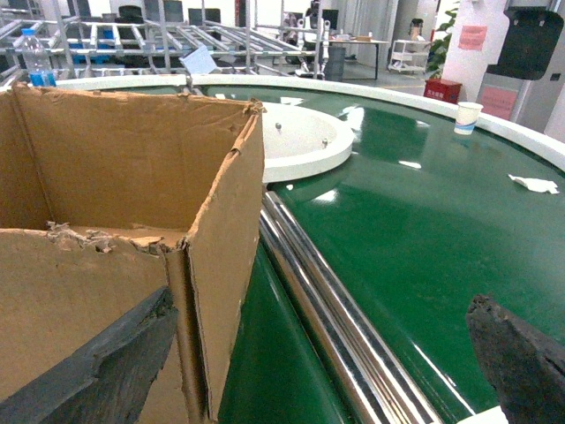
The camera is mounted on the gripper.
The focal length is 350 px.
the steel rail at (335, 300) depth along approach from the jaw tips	25 cm
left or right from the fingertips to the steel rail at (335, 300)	right
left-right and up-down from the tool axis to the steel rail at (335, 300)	right: 4 cm, down: 23 cm
